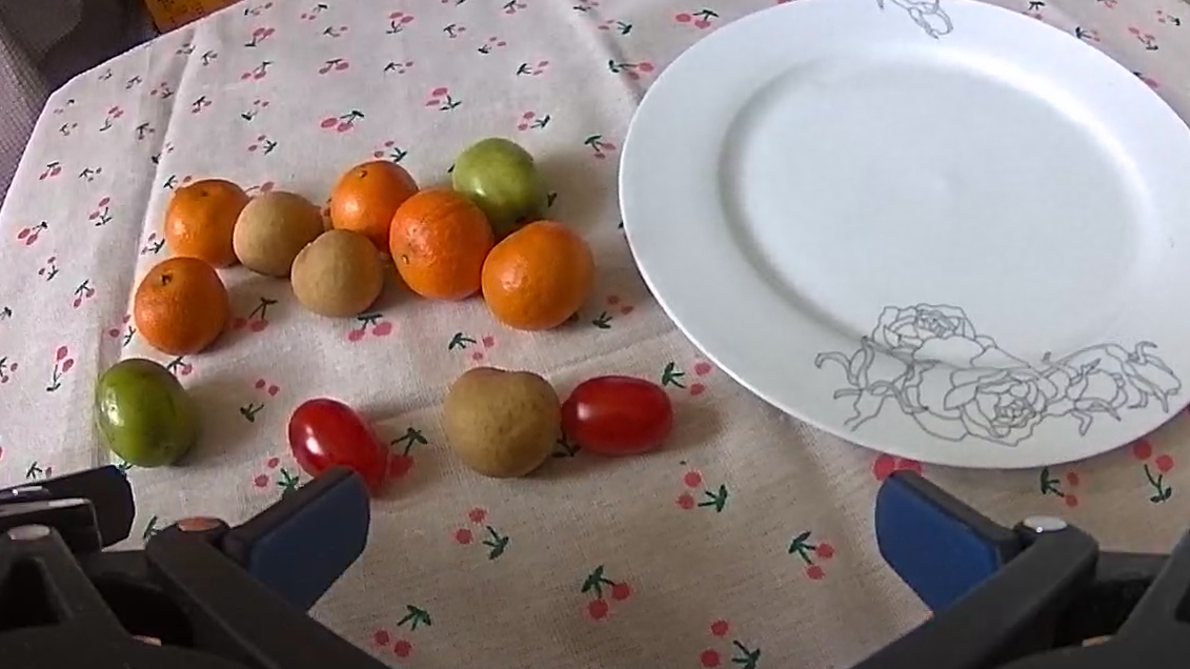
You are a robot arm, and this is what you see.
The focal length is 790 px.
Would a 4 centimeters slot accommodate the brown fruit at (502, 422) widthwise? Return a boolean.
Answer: True
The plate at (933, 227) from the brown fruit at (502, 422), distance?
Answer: About 14.0 centimeters.
